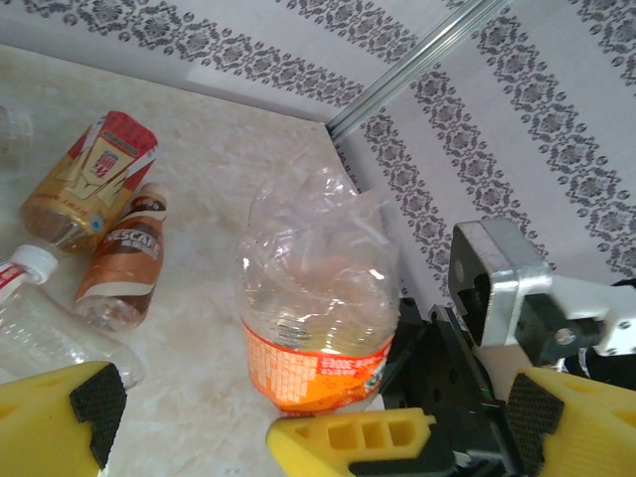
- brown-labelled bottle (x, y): (124, 258)
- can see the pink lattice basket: False.
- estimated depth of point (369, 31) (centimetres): 64.1
